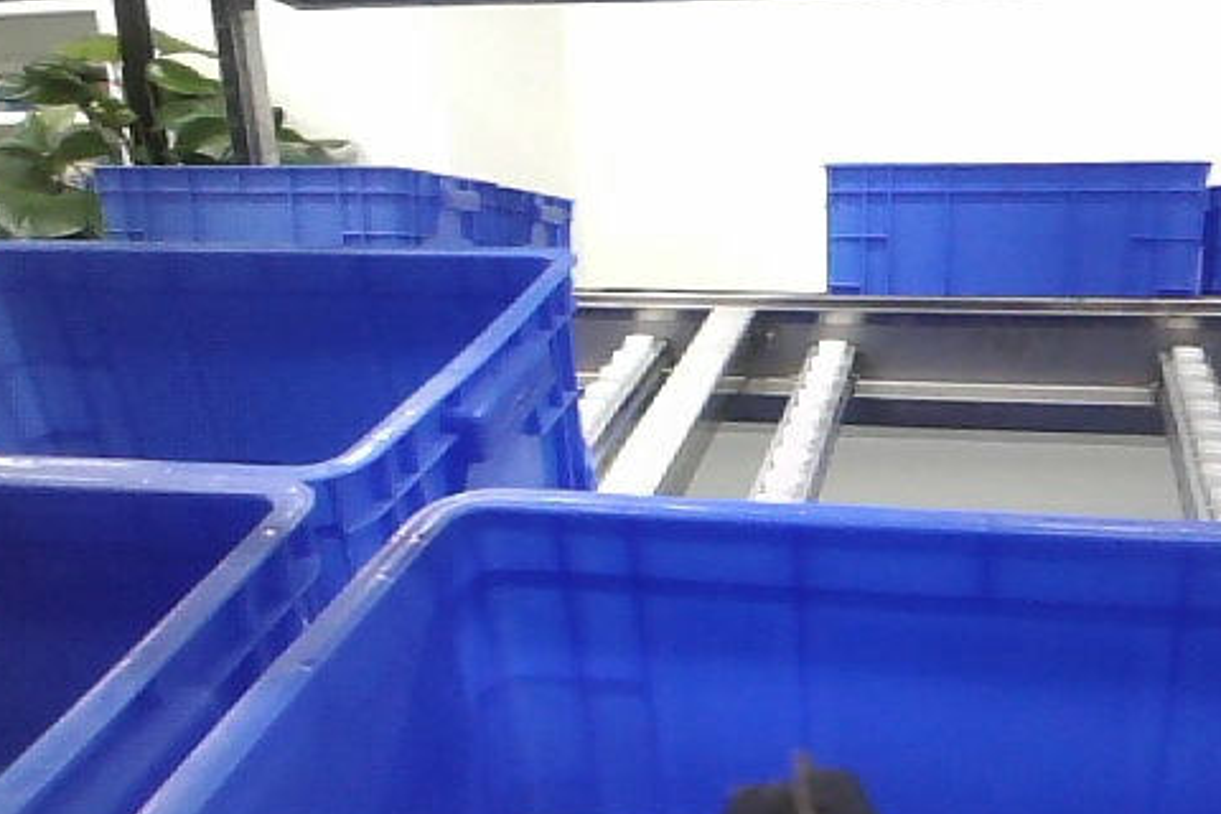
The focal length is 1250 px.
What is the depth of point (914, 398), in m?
1.105
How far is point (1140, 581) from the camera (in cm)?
44.8
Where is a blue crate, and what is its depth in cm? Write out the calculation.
Location: (917, 230)
Endpoints: (830, 230), (1201, 230)
Size in pixels = 1201 - 830 = 371 px
Actual size ≈ 41.9 cm
Depth = focal length · actual size / size in pixels = 1250 · 41.9 / 371 = 141.2 cm
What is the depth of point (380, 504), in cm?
54.7
